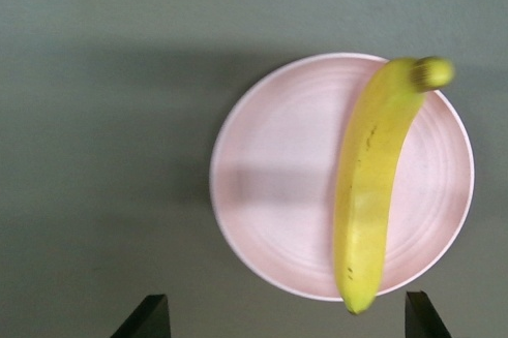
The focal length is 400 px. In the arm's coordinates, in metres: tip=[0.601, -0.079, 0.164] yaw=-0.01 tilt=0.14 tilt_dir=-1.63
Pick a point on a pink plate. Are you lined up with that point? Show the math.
Pink plate: pixel (275, 152)
Where the gripper would land: (299, 179)
Offset right in the image ≈ -0.018 m
Offset up in the image ≈ 0.023 m
Image right, in the arm's axes = (cos(yaw), sin(yaw)) = (cos(-0.01), sin(-0.01)) = (1.000, -0.010)
Image up, in the arm's axes = (-sin(yaw), cos(yaw)) = (0.010, 1.000)
Move = offset right × image right + offset up × image up = -0.018 × (1.000, -0.010) + 0.023 × (0.010, 1.000) = (-0.018, 0.023) m
Target = tip + move = (0.601, -0.079) + (-0.018, 0.023) = (0.583, -0.056) m
Distance to move = √((-0.018)² + 0.023²) = 0.029 m
Lined up (within 0.02 m)? 0.029 ≥ 0.02, so no
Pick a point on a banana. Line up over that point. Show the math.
Banana: pixel (390, 100)
Where the gripper would land: (299, 179)
Offset right in the image ≈ 0.066 m
Offset up in the image ≈ 0.063 m
Image right, in the arm's axes = (cos(yaw), sin(yaw)) = (cos(-0.01), sin(-0.01)) = (1.000, -0.010)
Image up, in the arm's axes = (-sin(yaw), cos(yaw)) = (0.010, 1.000)
Move = offset right × image right + offset up × image up = 0.066 × (1.000, -0.010) + 0.063 × (0.010, 1.000) = (0.067, 0.062) m
Target = tip + move = (0.601, -0.079) + (0.067, 0.062) = (0.668, -0.017) m
Distance to move = √(0.067² + 0.062²) = 0.091 m
Lined up to begin with (within 0.02 m)? 0.091 ≥ 0.02, so no
